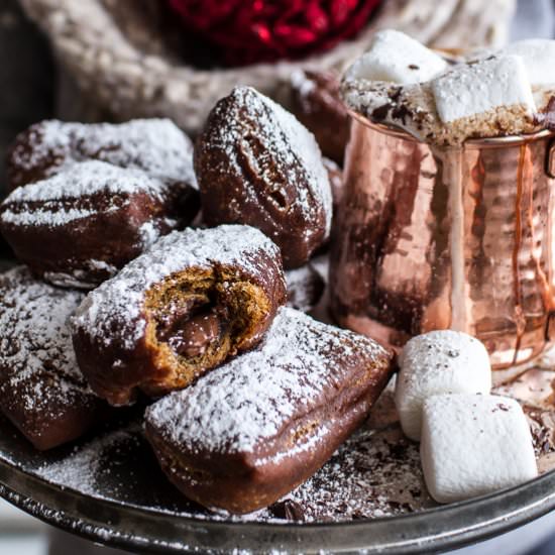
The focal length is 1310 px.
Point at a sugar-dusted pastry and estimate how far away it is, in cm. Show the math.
Location: (267, 413)
Edges: (169, 477), (378, 346)
Span in pixels = sqrt((378 - 169)**2 + (477 - 346)**2) = 247 px
Actual span ~ 5.7 cm
Depth = focal length * actual span / span in pixels = 1310 * 5.7 / 247 = 30.2 cm
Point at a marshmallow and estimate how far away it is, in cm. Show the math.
Location: (474, 446)
Edges: (420, 449), (531, 442)
Span in pixels = sqrt((531 - 420)**2 + (449 - 442)**2) = 111 px
Actual span ~ 2.6 cm
Depth = focal length * actual span / span in pixels = 1310 * 2.6 / 111 = 30.7 cm
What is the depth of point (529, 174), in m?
0.34
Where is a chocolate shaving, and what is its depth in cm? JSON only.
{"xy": [288, 511], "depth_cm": 30.6}
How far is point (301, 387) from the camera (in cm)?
30.8
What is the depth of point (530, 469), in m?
0.30
